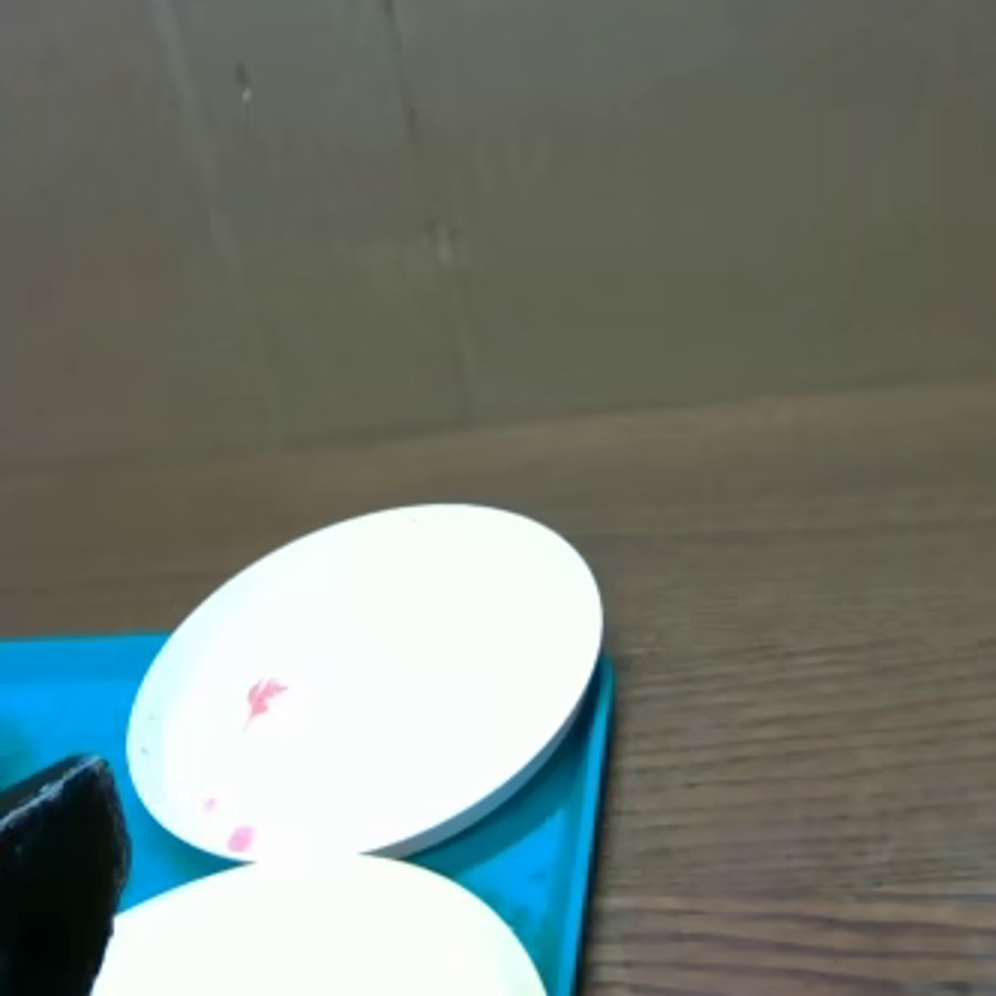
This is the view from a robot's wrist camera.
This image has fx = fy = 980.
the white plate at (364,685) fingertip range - 0.325 m
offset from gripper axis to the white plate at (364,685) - left by 0.093 m, down by 0.183 m
